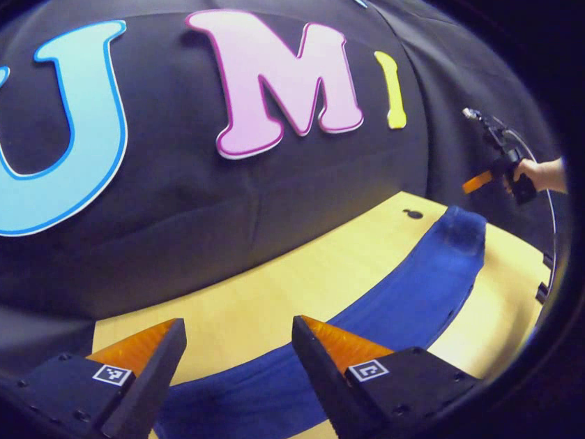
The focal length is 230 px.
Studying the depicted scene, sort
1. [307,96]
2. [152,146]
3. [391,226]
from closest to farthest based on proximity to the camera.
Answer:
[152,146] < [307,96] < [391,226]

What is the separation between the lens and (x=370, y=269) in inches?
19.63

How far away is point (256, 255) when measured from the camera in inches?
18.77

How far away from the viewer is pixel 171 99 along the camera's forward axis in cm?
22.2

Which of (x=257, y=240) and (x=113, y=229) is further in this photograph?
(x=257, y=240)

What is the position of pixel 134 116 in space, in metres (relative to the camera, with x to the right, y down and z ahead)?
(-0.190, -0.155, 0.203)

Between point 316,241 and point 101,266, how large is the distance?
505 mm

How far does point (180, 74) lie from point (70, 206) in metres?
0.259

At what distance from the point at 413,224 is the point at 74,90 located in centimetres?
83.0

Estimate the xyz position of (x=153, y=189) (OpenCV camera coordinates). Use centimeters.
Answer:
(-19.5, -5.1, 27.1)

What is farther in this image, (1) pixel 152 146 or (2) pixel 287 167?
(2) pixel 287 167

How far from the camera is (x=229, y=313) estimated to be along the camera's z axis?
40.7 cm

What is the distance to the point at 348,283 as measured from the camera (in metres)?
0.469

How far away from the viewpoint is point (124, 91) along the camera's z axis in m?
0.175

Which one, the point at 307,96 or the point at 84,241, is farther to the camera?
the point at 307,96

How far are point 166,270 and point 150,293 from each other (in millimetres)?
87

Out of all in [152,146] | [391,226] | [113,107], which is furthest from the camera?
[391,226]

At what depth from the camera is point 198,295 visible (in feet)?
1.465

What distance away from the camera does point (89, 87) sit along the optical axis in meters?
0.136

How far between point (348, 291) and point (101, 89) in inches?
22.77

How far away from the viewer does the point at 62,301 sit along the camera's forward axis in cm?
24.2

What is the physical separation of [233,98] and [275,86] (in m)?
0.074

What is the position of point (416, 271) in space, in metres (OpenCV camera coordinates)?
(0.296, 0.131, 0.449)
